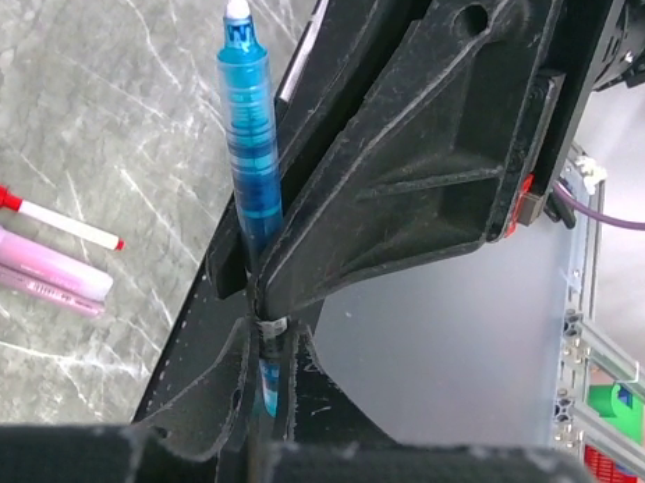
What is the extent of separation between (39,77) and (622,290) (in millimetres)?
1233

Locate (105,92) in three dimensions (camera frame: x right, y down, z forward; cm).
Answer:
(-16.5, -11.3, 41.2)

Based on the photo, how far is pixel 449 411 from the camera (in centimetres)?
56.8

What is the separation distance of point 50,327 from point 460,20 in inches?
12.84

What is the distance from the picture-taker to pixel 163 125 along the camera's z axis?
0.437m

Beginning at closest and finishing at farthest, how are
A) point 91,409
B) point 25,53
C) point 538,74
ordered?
1. point 538,74
2. point 91,409
3. point 25,53

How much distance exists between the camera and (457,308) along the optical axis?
61.2cm

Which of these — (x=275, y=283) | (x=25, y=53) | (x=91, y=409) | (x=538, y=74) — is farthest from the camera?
(x=25, y=53)

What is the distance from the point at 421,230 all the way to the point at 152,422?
0.099 metres

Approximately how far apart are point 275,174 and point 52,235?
308 millimetres

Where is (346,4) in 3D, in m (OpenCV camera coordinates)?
(0.006, -0.059, 0.139)

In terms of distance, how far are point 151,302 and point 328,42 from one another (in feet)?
1.000

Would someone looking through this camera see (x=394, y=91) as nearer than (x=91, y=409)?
Yes

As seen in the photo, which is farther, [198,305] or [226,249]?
[198,305]

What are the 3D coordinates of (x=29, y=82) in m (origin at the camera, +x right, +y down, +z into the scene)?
(-0.205, -0.112, 0.379)

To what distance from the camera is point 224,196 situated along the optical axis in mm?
458

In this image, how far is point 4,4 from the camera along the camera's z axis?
1.247 ft

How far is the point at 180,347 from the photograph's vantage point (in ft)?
1.317

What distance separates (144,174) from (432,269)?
1.065 ft

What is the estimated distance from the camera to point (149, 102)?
43.4 cm

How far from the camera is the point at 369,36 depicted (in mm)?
134

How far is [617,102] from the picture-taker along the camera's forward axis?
0.858 metres
